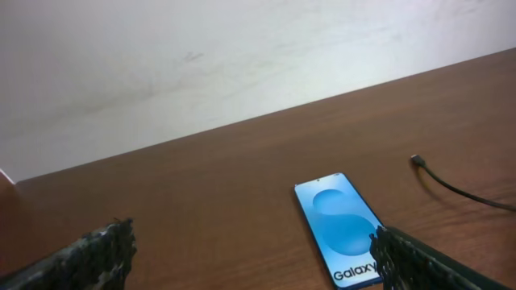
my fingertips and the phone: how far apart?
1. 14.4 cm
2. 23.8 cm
2
